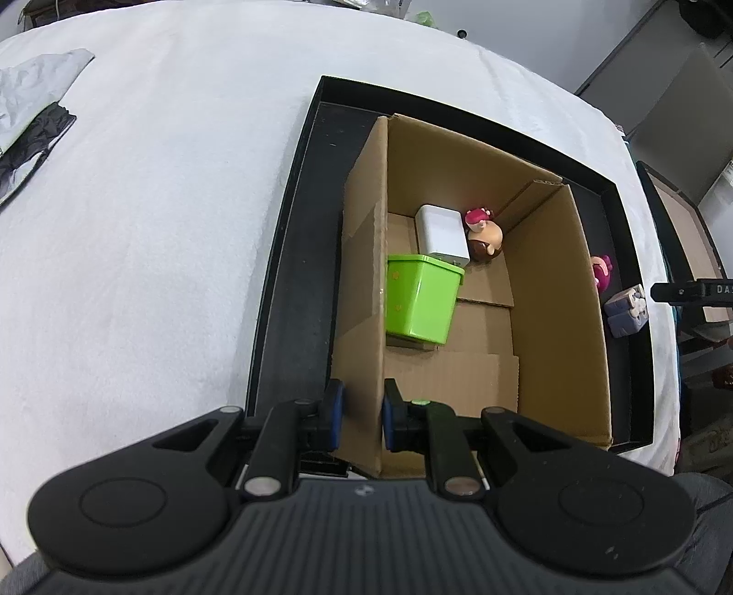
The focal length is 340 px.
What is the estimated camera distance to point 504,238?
0.293m

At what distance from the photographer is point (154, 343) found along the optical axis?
0.694 ft

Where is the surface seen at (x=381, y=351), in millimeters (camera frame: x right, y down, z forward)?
(7, 18, 135)

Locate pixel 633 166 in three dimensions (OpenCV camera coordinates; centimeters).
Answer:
(50.3, -25.9, 44.8)

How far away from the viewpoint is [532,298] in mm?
252

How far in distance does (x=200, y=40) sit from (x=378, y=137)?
15.13 inches

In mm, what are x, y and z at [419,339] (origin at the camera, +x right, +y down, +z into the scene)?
(34, 20, 204)

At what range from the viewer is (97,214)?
229mm

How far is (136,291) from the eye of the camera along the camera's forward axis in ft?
0.719

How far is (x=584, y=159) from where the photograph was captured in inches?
16.20

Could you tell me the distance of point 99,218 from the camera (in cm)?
22.9

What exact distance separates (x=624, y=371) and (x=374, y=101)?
42.0cm

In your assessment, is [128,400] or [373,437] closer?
[373,437]

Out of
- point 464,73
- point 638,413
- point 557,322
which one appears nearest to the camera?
point 557,322

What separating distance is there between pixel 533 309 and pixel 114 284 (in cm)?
33.3

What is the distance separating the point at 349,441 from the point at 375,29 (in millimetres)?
545

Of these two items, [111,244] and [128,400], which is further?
[111,244]

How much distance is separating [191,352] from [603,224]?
19.51 inches

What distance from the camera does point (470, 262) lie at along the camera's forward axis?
10.98 inches

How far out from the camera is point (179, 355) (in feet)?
0.703

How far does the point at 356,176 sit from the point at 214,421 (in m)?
0.174

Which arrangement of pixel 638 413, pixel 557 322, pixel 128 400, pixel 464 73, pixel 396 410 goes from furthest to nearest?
pixel 464 73
pixel 638 413
pixel 557 322
pixel 128 400
pixel 396 410

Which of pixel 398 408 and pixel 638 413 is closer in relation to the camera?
pixel 398 408
